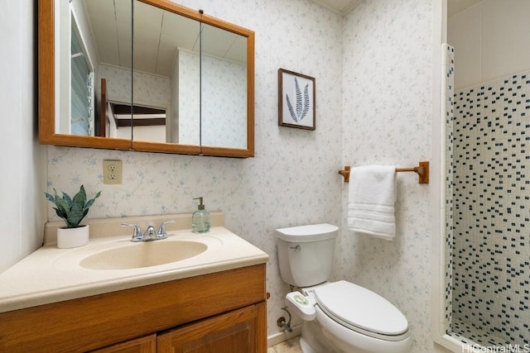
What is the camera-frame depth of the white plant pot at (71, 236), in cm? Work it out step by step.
Edges: (56, 238), (89, 235)
Real size parallel to the image plane ≈ 12.2 cm
Size in the image = √((89 - 56)² + (238 - 235)²) = 33 px
Focal length ≈ 230 px
Distance = focal length · real size / size in the image = 230 · 12.2 / 33 = 85.0 cm
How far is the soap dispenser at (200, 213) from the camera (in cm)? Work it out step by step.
Edges: (201, 196), (201, 233)
Real size parallel to the image plane ≈ 18.1 cm
Size in the image = 233 - 196 = 37 px
Distance = focal length · real size / size in the image = 230 · 18.1 / 37 = 112.5 cm
